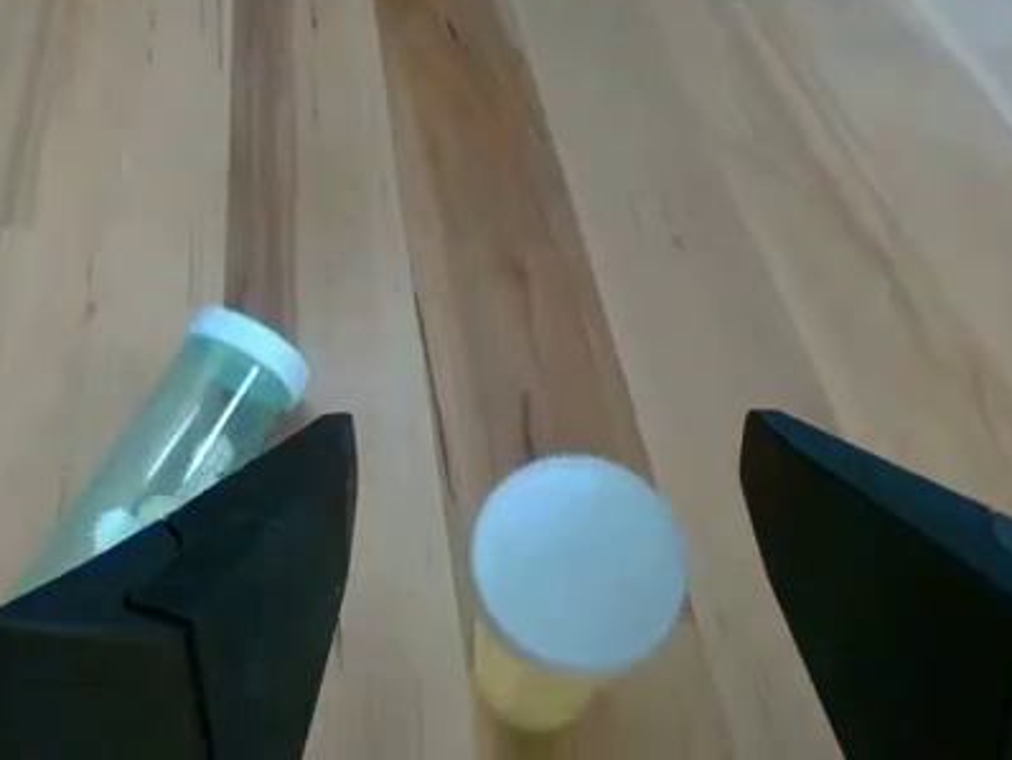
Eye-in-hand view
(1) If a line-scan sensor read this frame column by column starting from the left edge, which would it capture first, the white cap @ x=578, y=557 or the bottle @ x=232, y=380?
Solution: the bottle
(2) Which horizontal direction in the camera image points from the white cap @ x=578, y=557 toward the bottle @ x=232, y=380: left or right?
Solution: left
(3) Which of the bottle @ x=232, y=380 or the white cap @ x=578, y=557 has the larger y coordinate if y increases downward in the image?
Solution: the white cap
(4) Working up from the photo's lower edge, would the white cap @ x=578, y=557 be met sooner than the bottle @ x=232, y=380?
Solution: yes
